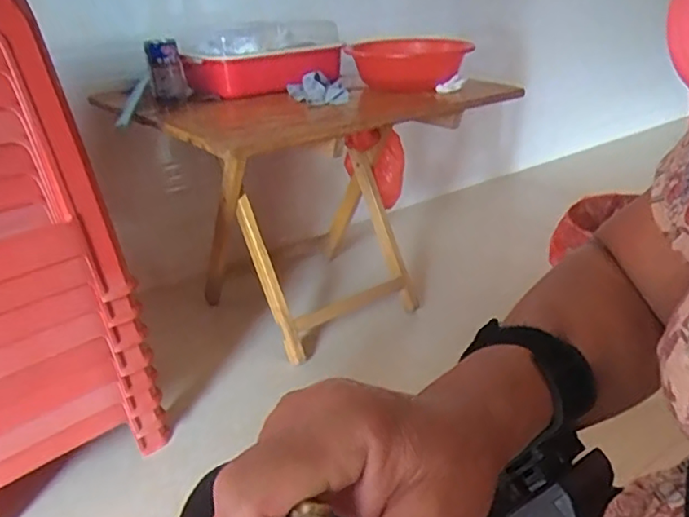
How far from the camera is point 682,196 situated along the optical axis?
0.282m

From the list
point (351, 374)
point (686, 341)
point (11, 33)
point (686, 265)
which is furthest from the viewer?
point (351, 374)

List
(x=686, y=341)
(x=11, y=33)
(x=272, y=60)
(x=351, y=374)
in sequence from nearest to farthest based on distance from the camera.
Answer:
(x=686, y=341) → (x=11, y=33) → (x=272, y=60) → (x=351, y=374)

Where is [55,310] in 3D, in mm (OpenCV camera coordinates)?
(-421, 75, 871)

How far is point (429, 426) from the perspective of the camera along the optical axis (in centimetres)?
19.8

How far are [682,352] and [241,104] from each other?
1.060 metres

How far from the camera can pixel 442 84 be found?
1180 mm

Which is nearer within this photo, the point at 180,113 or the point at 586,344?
the point at 586,344

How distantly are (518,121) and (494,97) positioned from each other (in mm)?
1091

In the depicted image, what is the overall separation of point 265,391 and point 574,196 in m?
1.676

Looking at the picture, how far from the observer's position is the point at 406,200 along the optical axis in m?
1.923

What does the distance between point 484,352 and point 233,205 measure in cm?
102.4

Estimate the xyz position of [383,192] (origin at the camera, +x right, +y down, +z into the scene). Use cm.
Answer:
(9.4, -15.9, 143.4)

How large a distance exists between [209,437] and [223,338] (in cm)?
41.0

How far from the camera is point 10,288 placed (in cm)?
82.7

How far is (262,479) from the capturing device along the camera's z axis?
171 mm

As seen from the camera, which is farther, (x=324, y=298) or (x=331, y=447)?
(x=324, y=298)

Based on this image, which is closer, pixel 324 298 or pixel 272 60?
pixel 272 60

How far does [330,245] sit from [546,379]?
4.424 ft

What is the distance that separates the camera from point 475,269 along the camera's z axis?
185.3cm

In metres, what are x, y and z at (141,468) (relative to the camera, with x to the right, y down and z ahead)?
(-0.348, 0.360, 1.027)

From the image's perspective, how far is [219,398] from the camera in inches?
45.80

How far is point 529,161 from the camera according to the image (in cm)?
226.6
